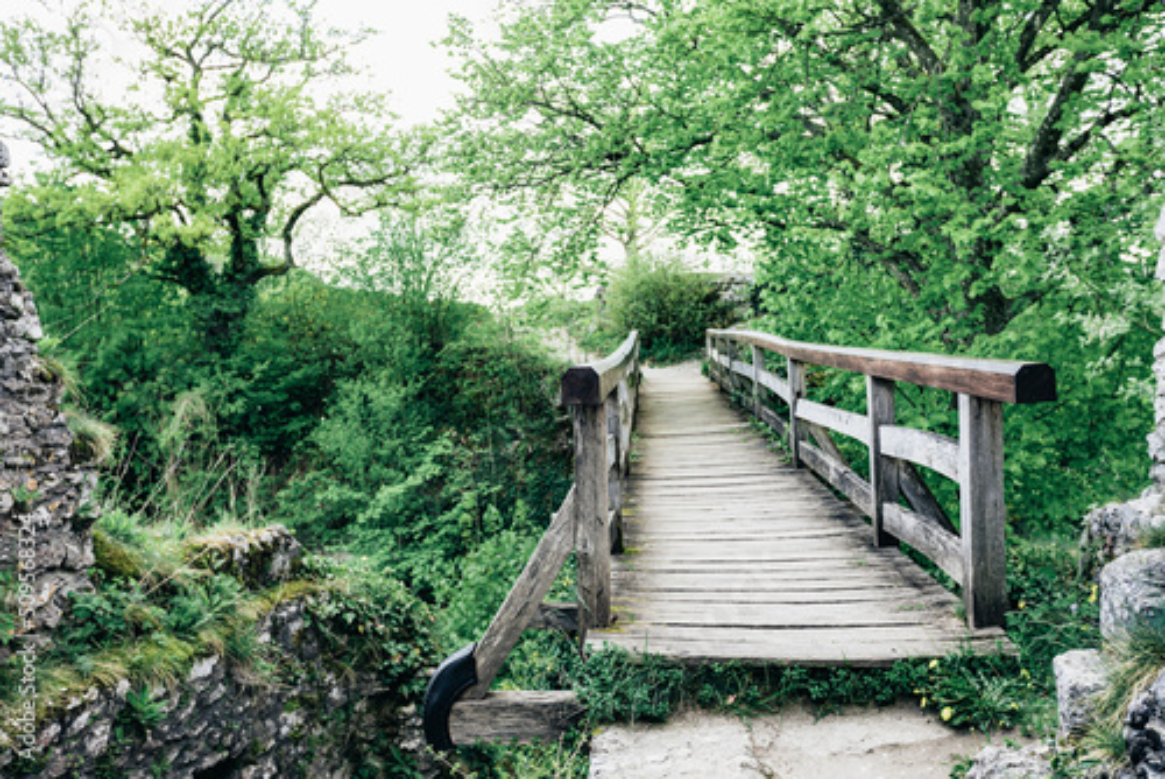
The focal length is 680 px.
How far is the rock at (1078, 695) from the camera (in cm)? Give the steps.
Opposite edges: (1073, 649), (1081, 729)
Real size ≈ 24.5 cm
Apparent size = √((1081 − 1073)² + (729 − 649)²) = 80 px
Depth = focal length × real size / apparent size = 680 × 24.5 / 80 = 208.2 cm
